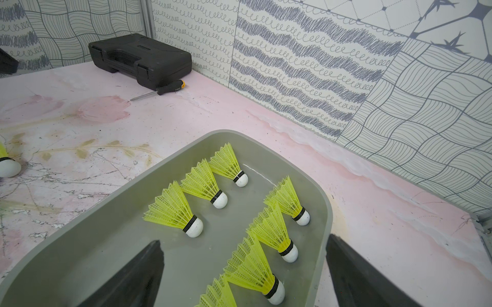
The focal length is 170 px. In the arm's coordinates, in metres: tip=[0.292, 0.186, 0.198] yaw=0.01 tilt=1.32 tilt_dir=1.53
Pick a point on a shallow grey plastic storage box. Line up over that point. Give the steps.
Shallow grey plastic storage box: pixel (69, 265)
Going straight down, the gripper lands at: (219, 298)
Error right in the image ≈ -0.174 m
Error up in the image ≈ 0.027 m
Image right, in the arm's axes = (cos(yaw), sin(yaw)) = (cos(0.01), sin(0.01)) = (1.000, 0.010)
Image up, in the arm's axes = (-sin(yaw), cos(yaw)) = (-0.010, 1.000)
Move = error right · image right + error up · image up = -0.174 · (1.000, 0.010) + 0.027 · (-0.010, 1.000) = (-0.174, 0.025) m
New position = tip + move = (0.292, 0.186) + (-0.174, 0.025) = (0.118, 0.211) m
Length of the move = √((-0.174)² + 0.025²) = 0.176 m
Lined up before moving (within 0.02 m)? 0.176 ≥ 0.02, so no
